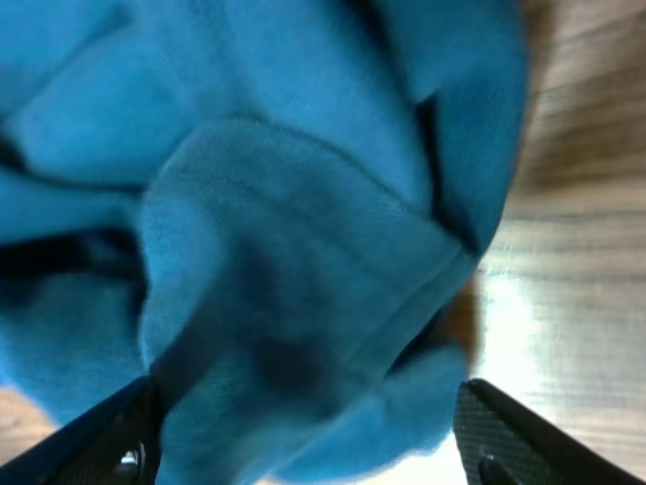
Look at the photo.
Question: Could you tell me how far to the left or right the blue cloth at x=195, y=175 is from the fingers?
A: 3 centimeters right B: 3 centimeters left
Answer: B

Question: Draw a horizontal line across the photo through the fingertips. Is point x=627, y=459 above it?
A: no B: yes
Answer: A

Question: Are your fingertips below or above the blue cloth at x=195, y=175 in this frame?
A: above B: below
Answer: B

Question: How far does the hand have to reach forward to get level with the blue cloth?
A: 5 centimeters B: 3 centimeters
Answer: B

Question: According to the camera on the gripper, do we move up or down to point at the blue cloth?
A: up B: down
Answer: A

